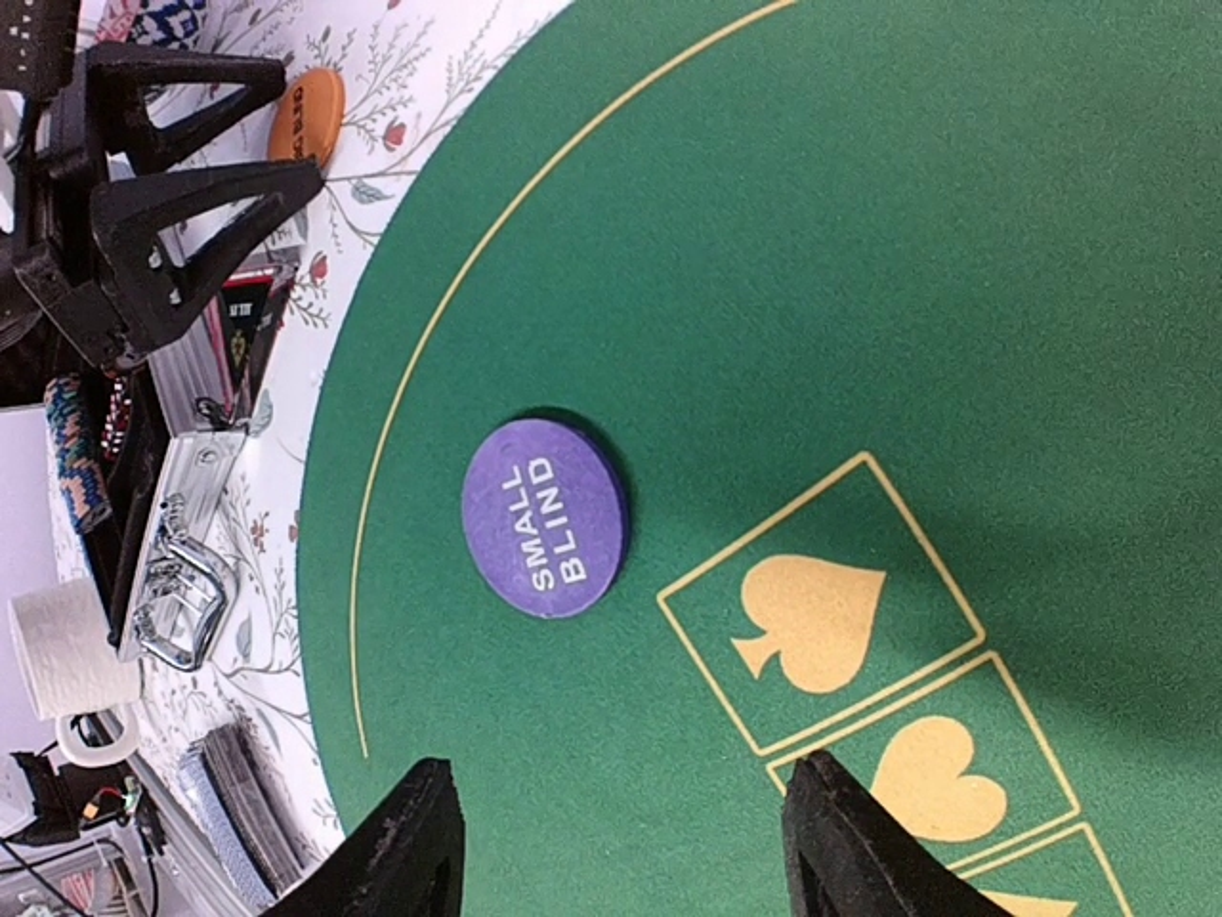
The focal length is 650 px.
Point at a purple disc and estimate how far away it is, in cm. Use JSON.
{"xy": [541, 491], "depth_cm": 14.8}
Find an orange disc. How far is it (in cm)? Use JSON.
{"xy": [312, 106], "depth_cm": 19.8}
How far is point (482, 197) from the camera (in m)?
0.16
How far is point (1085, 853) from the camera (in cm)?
9.1
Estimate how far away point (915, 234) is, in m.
0.10
